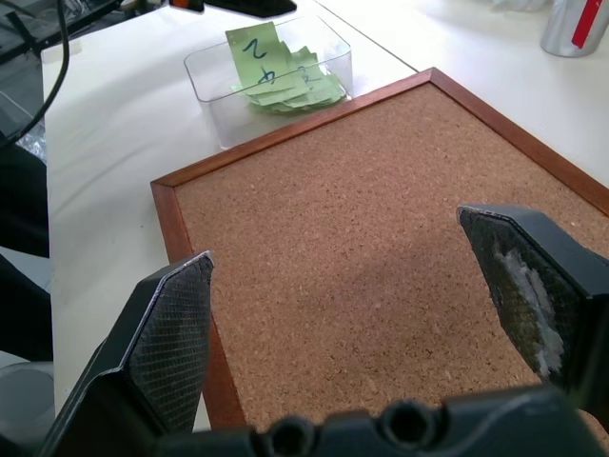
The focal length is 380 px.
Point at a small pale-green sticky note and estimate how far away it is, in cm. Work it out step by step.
Location: (257, 49)
Opposite edges: (236, 66), (283, 52)
Size in pixels = sqrt((283 - 236)**2 + (66 - 52)**2) = 49 px
Real size ~ 4.7 cm
Depth = focal length * real size / size in pixels = 380 * 4.7 / 49 = 36.4 cm
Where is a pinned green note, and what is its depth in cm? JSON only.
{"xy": [282, 80], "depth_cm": 36.6}
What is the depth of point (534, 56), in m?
0.38
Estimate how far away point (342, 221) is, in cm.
26.9
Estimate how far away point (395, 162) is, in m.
0.30
